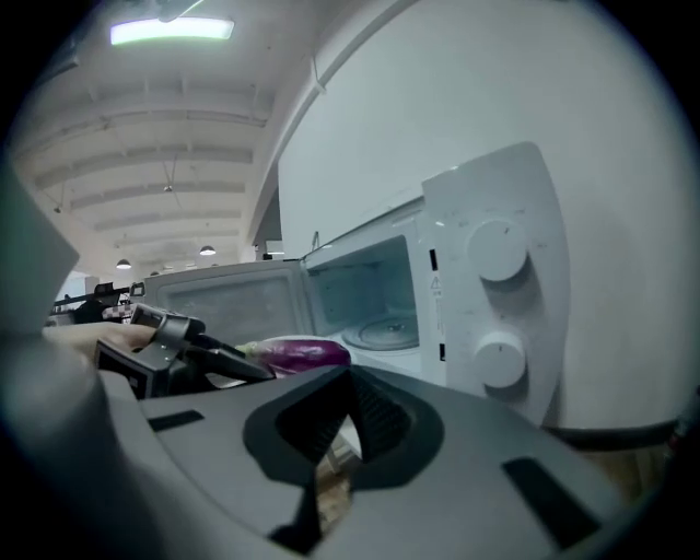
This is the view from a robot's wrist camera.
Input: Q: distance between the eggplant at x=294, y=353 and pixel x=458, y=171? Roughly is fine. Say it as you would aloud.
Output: Two hundred forty-seven millimetres.
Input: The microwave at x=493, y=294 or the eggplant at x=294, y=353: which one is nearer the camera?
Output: The microwave.
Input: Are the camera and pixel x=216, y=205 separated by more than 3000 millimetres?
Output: Yes.
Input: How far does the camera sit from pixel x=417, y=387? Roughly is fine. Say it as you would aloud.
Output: Seventy-six millimetres.
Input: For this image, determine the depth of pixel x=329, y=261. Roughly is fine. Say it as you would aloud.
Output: Three hundred twenty-nine millimetres.
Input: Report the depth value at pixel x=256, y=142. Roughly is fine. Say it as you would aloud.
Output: Two thousand six hundred thirty-nine millimetres.
